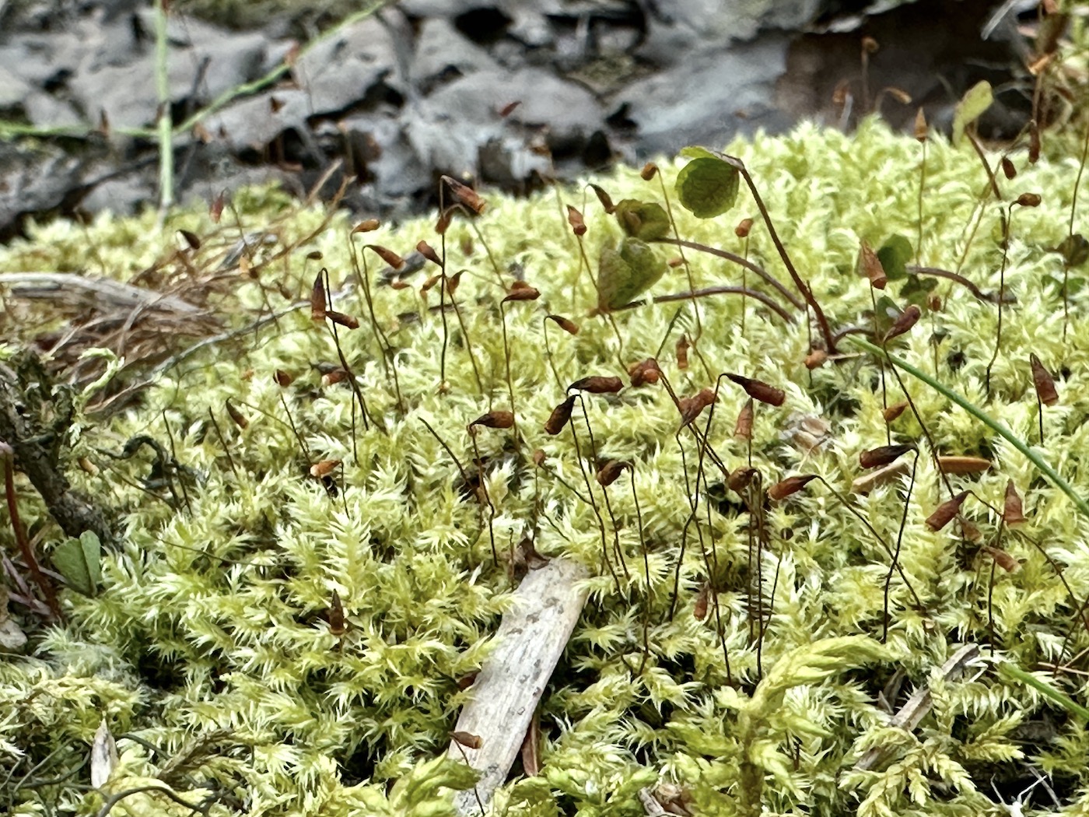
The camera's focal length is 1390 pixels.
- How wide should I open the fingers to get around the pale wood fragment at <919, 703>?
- About 0.1in across.
